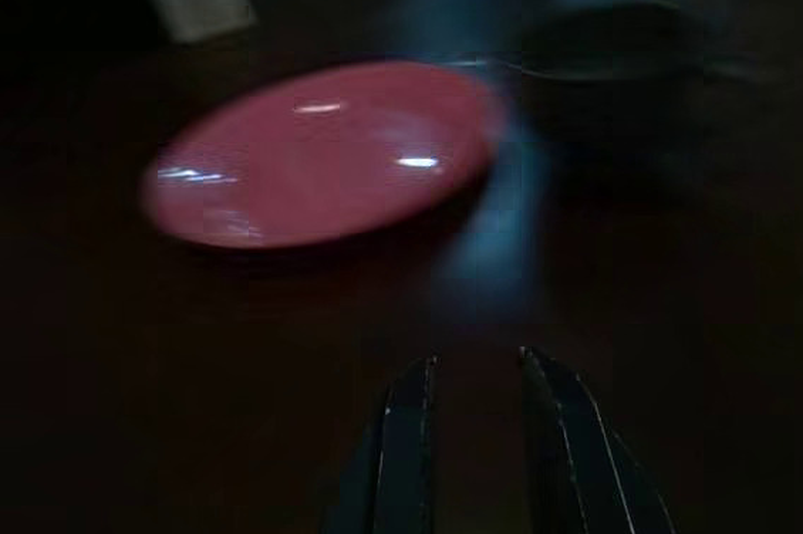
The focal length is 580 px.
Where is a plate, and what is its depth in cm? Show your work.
Pixel: (337, 152)
Opposite edges: (144, 206), (500, 107)
Span in the image = √((500 − 144)² + (206 − 107)²) = 370 px
Physical span ≈ 21.1 cm
Depth = focal length × physical span / span in the image = 580 × 21.1 / 370 = 33.1 cm
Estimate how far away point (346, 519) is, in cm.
7.0
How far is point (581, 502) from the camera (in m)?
0.069
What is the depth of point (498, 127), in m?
0.316
